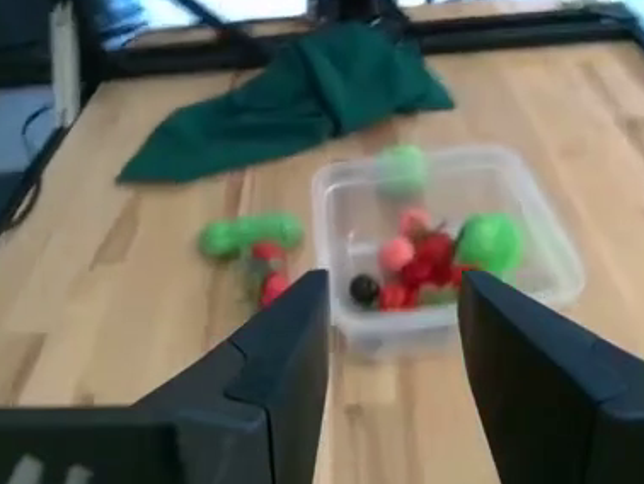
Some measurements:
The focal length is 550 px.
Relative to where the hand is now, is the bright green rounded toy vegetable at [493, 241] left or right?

right

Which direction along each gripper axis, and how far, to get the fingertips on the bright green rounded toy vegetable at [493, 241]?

right: 9.3 cm, down: 11.5 cm, forward: 27.1 cm

